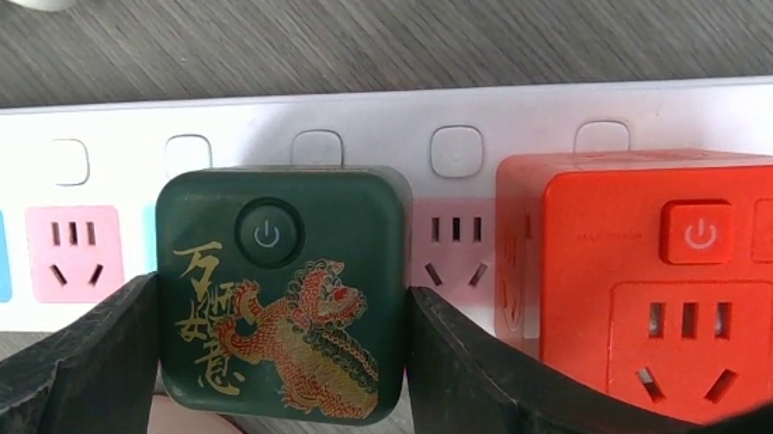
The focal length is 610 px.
Query: Cutting the print down the middle and keeping only the left piece, would you still have most of the long white plastic power strip at column 80, row 155?
Result: Yes
Query: Dragging both straight at the camera, does the long white plastic power strip at column 80, row 155 reach it after the dark green dragon-printed cube plug at column 283, row 239?
Result: Yes
Query: If the image is revealed gradually from the bottom up, which of the dark green dragon-printed cube plug at column 283, row 239 or the long white plastic power strip at column 80, row 155 appears first?
Result: The dark green dragon-printed cube plug
Query: If the two objects were actually the same size, which would look bigger in the image, the long white plastic power strip at column 80, row 155 or the dark green dragon-printed cube plug at column 283, row 239?
Result: The dark green dragon-printed cube plug
Query: Ranking the objects by how close they appear to the image's bottom edge, closest first, does the dark green dragon-printed cube plug at column 283, row 239 rank above the long white plastic power strip at column 80, row 155?
Result: Yes
Query: For a person facing the camera, which one is on their left, the long white plastic power strip at column 80, row 155 or the dark green dragon-printed cube plug at column 283, row 239?
Result: The dark green dragon-printed cube plug
